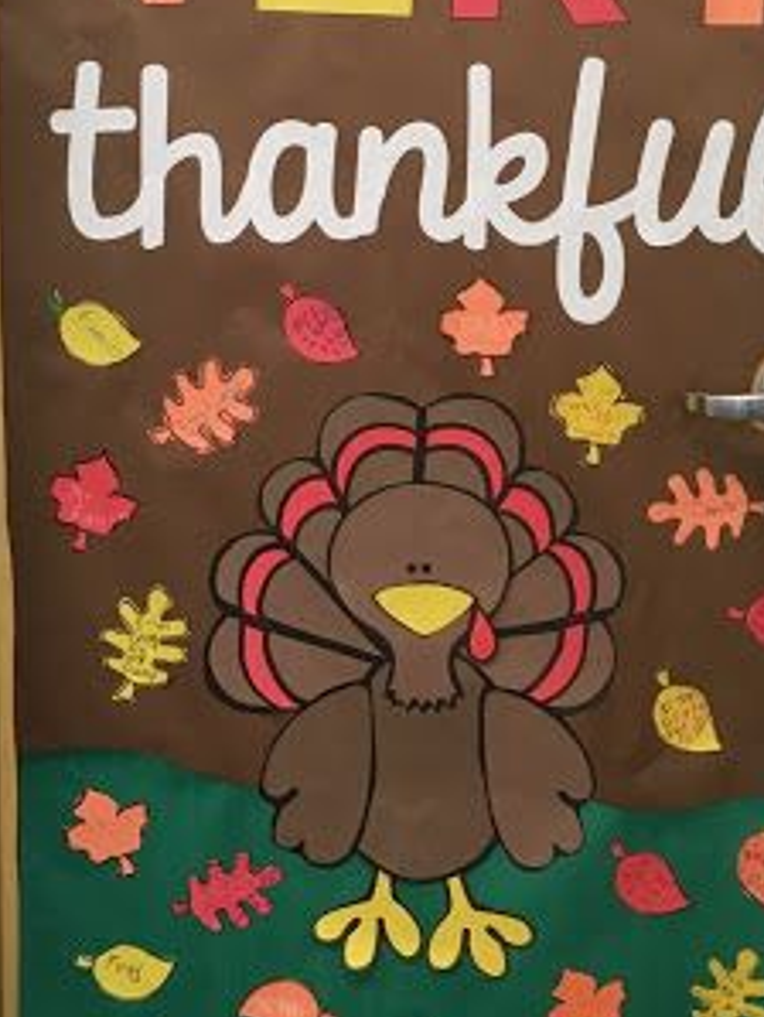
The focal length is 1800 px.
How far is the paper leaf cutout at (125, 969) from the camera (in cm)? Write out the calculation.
Edge pixels: (79, 955), (161, 991)
Real span: about 9.1 cm
Apparent span = sqrt((161 - 79)^2 + (991 - 955)^2) = 90 px
Distance = focal length * real span / apparent span = 1800 * 9.1 / 90 = 182.0 cm
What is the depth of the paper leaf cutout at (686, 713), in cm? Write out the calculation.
Edge pixels: (668, 671), (692, 755)
Real span: about 8.7 cm
Apparent span = sqrt((692 - 668)^2 + (755 - 671)^2) = 87 px
Distance = focal length * real span / apparent span = 1800 * 8.7 / 87 = 180.0 cm
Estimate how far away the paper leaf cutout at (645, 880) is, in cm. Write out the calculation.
Edge pixels: (613, 886), (683, 887)
Real span: about 7.1 cm
Apparent span = sqrt((683 - 613)^2 + (887 - 886)^2) = 70 px
Distance = focal length * real span / apparent span = 1800 * 7.1 / 70 = 182.6 cm
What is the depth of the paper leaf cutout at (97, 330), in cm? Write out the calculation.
Edge pixels: (56, 335), (136, 336)
Real span: about 7.8 cm
Apparent span = sqrt((136 - 56)^2 + (336 - 335)^2) = 80 px
Distance = focal length * real span / apparent span = 1800 * 7.8 / 80 = 175.5 cm
